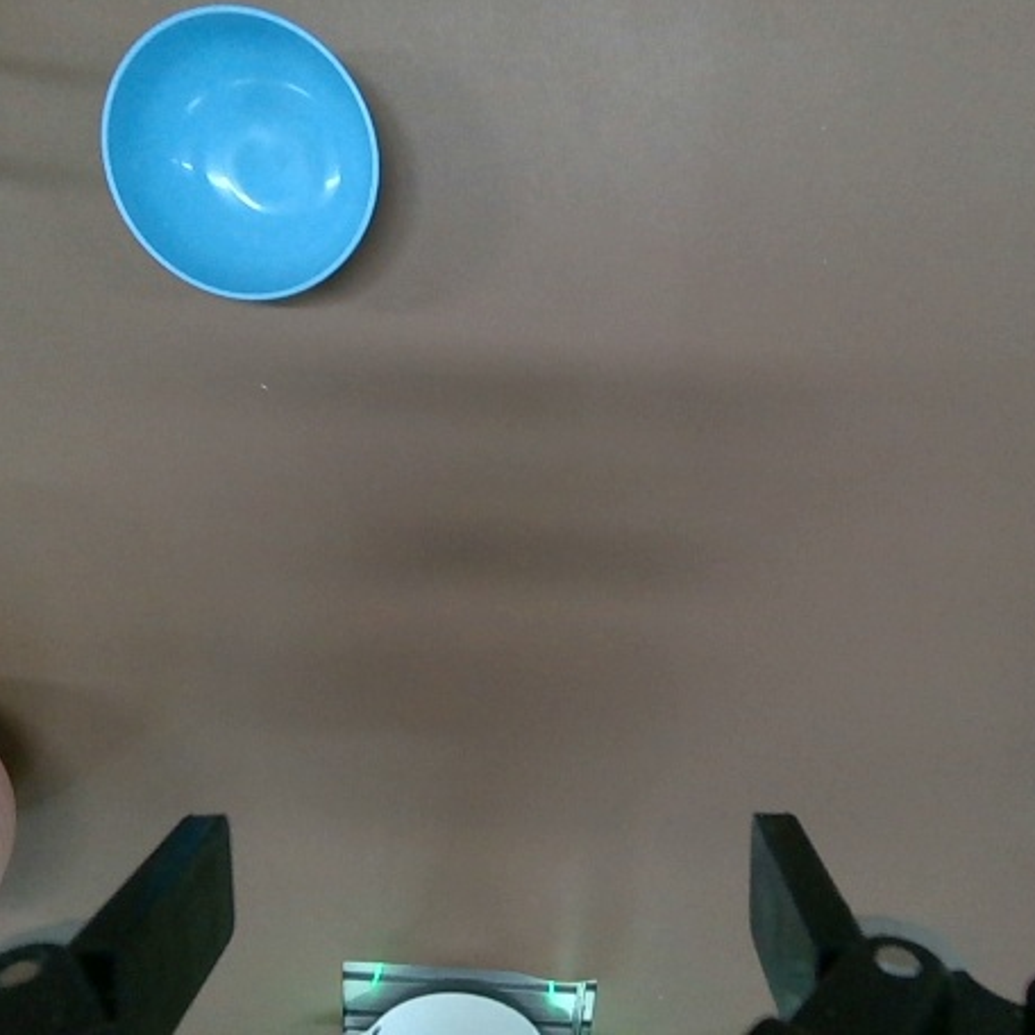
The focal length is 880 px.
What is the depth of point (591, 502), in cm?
53.8
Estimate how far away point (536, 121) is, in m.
0.467
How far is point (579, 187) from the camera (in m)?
0.478
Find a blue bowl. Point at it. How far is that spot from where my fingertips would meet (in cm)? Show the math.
Where the fingertips would meet: at (494, 833), depth ≈ 16.4 cm
Blue bowl: at (241, 160), depth ≈ 46.3 cm
Ahead = object depth − fingertip depth = 46.3 − 16.4 = 29.9 cm
Right of the fingertips ≈ -15.3 cm
Down from the fingertips ≈ -24.3 cm
Total distance = √(ahead² + right² + down²) = √(29.9² + (-15.3)² + (-24.3)²) = 41.5 cm
